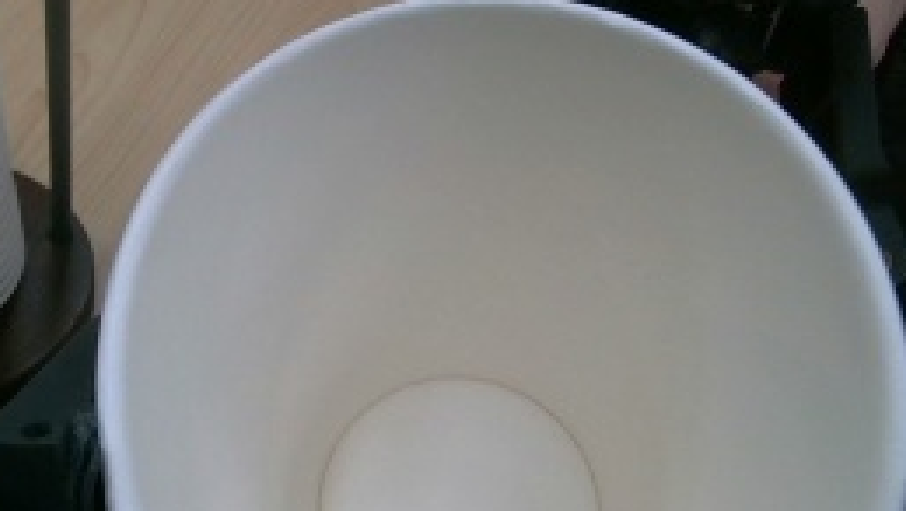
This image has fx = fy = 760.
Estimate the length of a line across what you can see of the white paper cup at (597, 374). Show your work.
Actual size ≈ 7.1 cm
Opposite edges: (99, 374), (904, 374)
Size in pixels = 904 − 99 = 805 px
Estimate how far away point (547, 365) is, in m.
0.12
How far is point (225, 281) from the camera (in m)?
0.09
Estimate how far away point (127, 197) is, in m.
0.30
